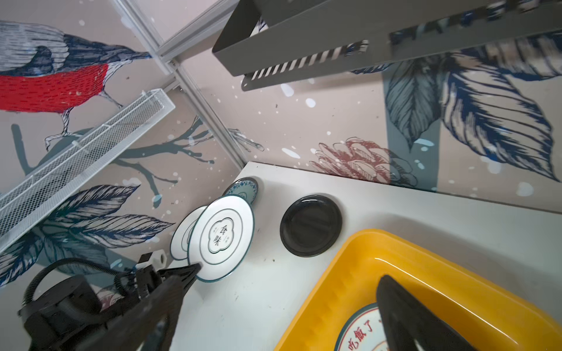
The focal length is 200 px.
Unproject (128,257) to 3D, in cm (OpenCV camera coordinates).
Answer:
(-44.9, 23.5, 58.5)

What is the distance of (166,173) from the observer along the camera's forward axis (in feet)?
2.068

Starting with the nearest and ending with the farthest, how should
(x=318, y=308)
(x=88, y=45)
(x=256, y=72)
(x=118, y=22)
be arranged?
(x=256, y=72)
(x=318, y=308)
(x=88, y=45)
(x=118, y=22)

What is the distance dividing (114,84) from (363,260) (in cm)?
70.4

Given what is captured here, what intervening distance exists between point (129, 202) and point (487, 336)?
779 millimetres

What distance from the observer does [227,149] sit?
2.531 feet

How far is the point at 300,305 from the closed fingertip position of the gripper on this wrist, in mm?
339

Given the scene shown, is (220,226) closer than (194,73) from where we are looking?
Yes

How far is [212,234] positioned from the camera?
1.498ft

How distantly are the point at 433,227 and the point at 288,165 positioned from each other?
416mm

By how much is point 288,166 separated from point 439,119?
1.395 feet

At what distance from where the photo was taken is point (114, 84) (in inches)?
20.07

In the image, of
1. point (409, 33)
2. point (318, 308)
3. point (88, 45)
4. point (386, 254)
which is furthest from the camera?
point (88, 45)

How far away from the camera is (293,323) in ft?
0.972

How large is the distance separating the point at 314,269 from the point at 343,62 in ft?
1.184

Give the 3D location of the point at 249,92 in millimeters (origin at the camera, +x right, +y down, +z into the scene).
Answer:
(-82, -203, 531)

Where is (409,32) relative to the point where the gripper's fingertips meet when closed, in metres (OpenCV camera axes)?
(0.099, -0.151, 0.055)

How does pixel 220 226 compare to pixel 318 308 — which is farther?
pixel 220 226

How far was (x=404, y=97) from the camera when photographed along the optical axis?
1.091ft

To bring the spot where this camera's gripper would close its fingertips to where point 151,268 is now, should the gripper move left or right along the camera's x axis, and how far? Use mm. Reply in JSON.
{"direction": "left", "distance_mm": 243}

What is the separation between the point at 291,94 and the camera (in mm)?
459

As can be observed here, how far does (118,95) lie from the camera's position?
0.518 metres

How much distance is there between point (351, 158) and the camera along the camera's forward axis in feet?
1.620

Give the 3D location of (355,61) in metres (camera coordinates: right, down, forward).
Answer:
(0.069, -0.094, 0.178)

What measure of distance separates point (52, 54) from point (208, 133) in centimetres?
38.8

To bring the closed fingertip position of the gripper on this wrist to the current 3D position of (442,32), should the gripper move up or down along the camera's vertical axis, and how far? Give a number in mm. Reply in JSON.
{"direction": "up", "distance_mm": 145}

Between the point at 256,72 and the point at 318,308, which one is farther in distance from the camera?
the point at 318,308
